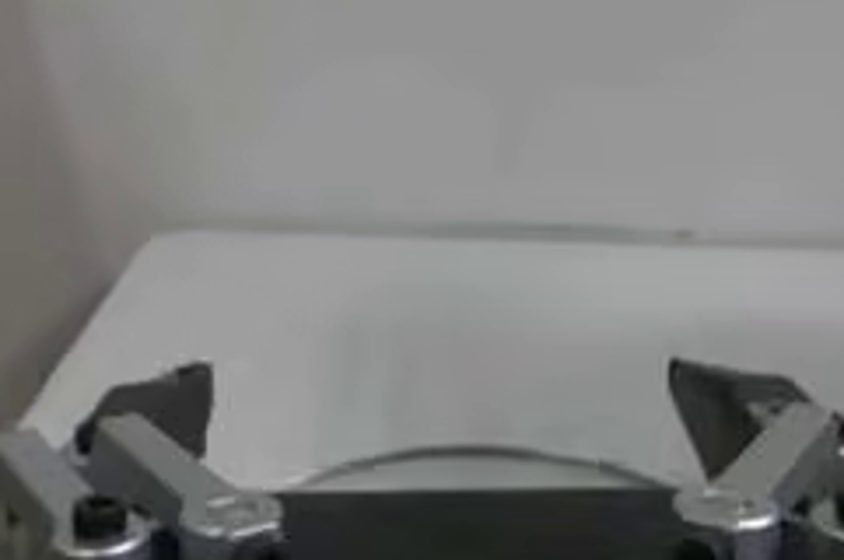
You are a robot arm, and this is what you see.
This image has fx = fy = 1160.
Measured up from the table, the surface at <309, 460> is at 0 centimetres.
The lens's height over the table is 32 centimetres.
